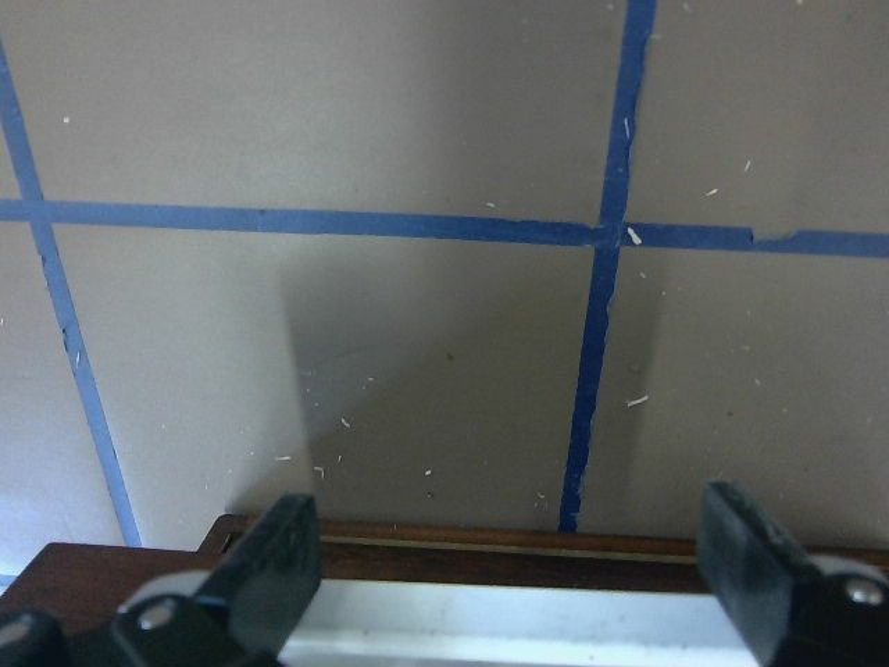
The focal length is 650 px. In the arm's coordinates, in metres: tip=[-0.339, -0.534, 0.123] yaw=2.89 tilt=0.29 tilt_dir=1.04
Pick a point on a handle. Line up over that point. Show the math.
Handle: at (488, 617)
Going straight down, the gripper lands at: (513, 284)
Offset right in the picture ≈ -0.002 m
Offset up in the picture ≈ -0.023 m
Picture right, in the arm's axes = (cos(yaw), sin(yaw)) = (cos(2.89), sin(2.89)) = (-0.969, 0.249)
Picture up, in the arm's axes = (-sin(yaw), cos(yaw)) = (-0.249, -0.969)
Move = offset right * picture right + offset up * picture up = -0.002 * (-0.969, 0.249) + (-0.023) * (-0.249, -0.969) = (0.008, 0.022) m
New position = tip + move = (-0.339, -0.534) + (0.008, 0.022) = (-0.331, -0.512) m
Length of the move = sqrt(0.008^2 + 0.022^2) = 0.023 m
Lined up before moving (within 0.02 m)? 0.023 >= 0.02, so no
